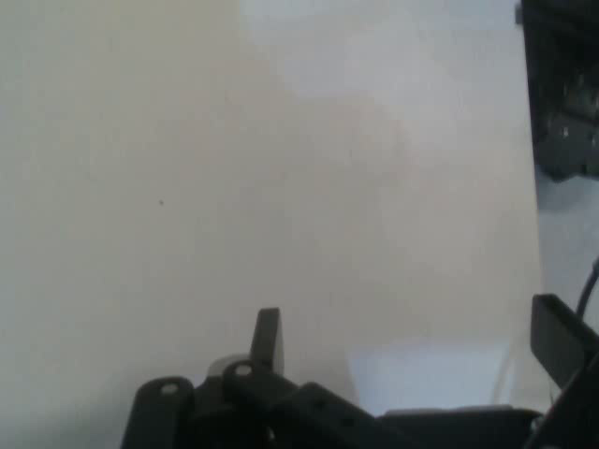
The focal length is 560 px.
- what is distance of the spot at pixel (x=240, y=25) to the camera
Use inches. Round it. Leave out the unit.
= 13
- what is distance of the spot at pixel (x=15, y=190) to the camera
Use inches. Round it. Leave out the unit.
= 12
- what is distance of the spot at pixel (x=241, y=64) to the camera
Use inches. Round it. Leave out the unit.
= 13
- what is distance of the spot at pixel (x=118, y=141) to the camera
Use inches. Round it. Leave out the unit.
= 12
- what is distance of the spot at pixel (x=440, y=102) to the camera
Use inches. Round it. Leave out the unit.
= 13
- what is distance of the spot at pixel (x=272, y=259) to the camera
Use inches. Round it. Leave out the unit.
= 13
